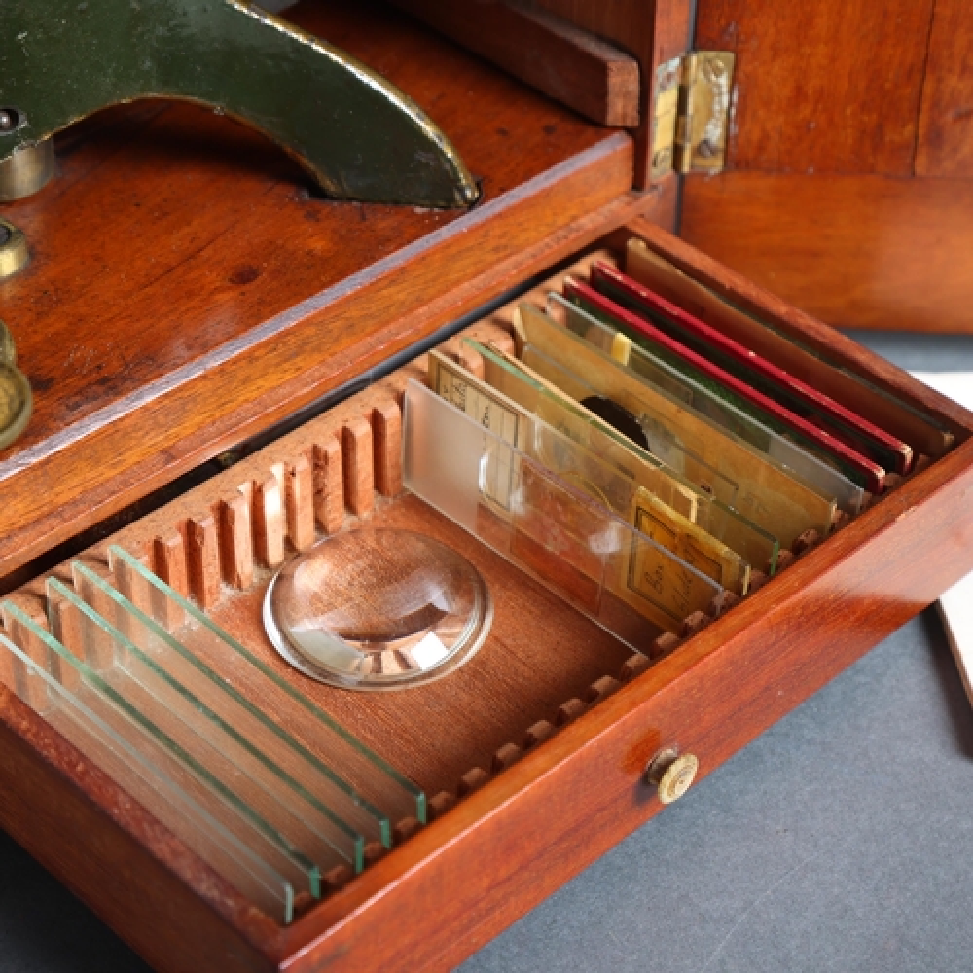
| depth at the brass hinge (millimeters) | 574 |
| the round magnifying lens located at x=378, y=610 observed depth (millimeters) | 526 |
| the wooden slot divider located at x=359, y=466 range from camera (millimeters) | 539 |
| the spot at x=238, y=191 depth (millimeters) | 554 |
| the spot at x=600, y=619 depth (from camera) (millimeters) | 529 |
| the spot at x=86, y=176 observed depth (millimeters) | 556 |
